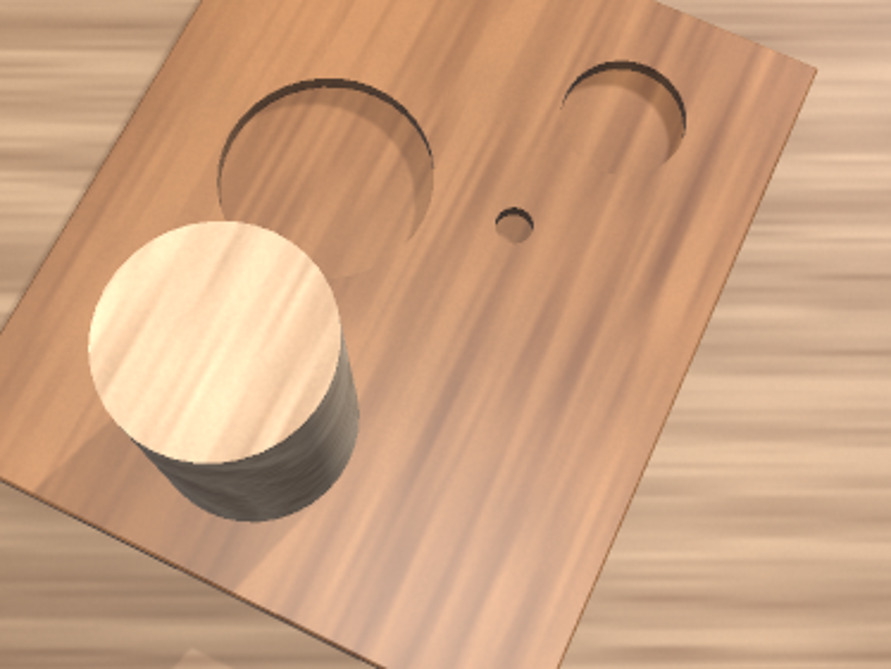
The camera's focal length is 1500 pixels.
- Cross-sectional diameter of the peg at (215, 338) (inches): 1.5 inches
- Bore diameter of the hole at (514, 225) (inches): 0.3 inches
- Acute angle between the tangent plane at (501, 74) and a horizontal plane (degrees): 0 degrees
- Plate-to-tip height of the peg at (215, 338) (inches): 2.1 inches
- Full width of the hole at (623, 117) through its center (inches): 1.0 inches
